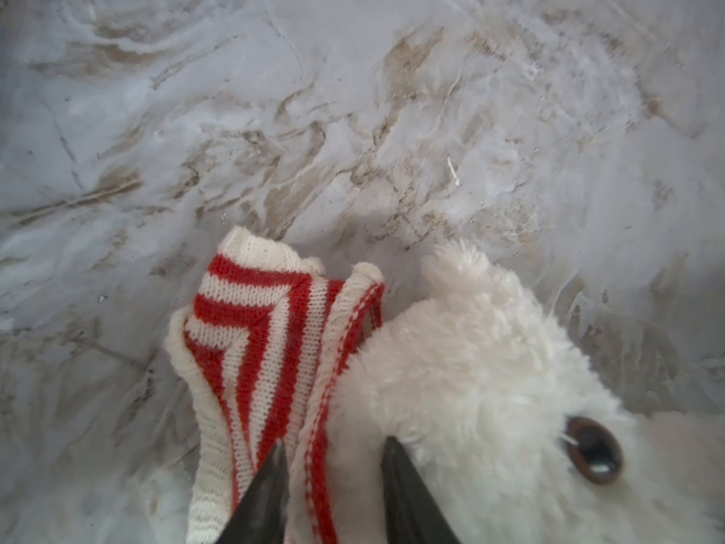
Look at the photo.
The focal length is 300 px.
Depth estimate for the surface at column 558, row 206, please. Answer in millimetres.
236 mm.
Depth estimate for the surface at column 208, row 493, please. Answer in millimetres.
120 mm.
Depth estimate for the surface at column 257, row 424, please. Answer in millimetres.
113 mm.
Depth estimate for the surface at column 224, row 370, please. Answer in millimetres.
121 mm.
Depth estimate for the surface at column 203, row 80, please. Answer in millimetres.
157 mm.
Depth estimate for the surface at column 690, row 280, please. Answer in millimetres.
277 mm.
